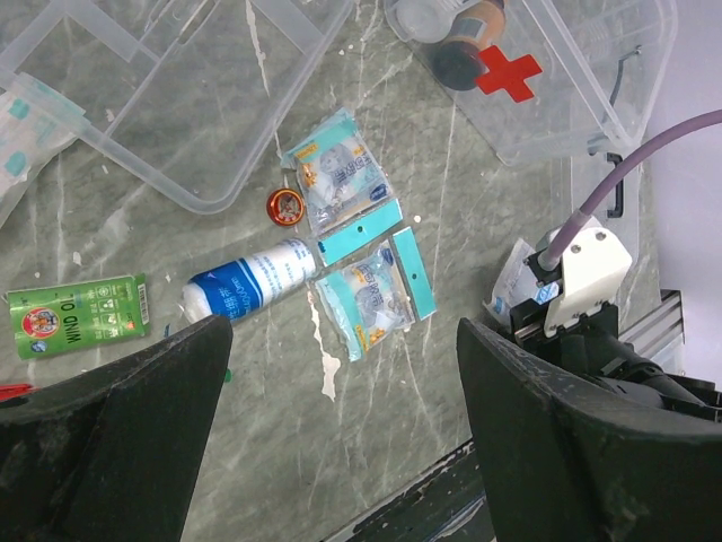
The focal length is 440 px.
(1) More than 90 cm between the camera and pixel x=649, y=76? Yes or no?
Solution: no
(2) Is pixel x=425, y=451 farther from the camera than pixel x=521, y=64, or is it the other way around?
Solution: Pixel x=425, y=451 is farther.
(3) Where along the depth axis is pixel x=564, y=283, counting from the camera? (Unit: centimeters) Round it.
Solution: Maybe 30 cm.
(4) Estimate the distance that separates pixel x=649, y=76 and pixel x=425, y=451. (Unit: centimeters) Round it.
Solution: They're about 39 cm apart.
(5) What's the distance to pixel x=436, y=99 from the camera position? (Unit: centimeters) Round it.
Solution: Pixel x=436, y=99 sits about 39 cm away.
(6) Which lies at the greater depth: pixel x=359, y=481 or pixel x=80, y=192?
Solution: pixel x=359, y=481
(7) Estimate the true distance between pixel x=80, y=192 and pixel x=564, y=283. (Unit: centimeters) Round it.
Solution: ~30 cm
